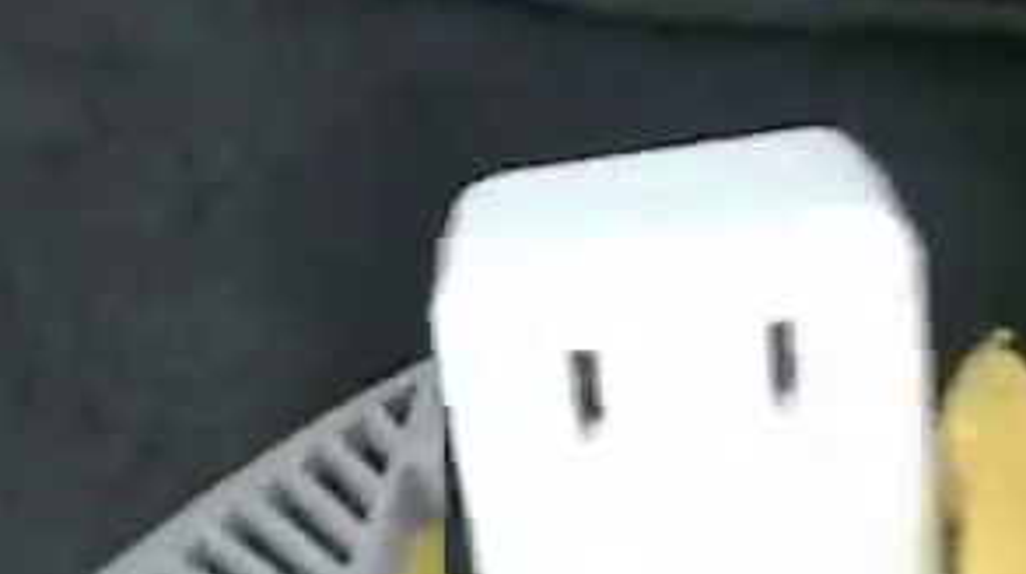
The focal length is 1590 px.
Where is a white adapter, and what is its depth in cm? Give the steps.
Location: (681, 337)
Edges: (476, 563), (931, 499)
Size in the image = sqrt((931 - 476)^2 + (563 - 499)^2) = 459 px
Actual size: about 2.9 cm
Depth = focal length * actual size / size in the image = 1590 * 2.9 / 459 = 10.0 cm
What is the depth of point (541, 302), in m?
0.097
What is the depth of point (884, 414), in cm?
9.9
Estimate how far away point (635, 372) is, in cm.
9.8
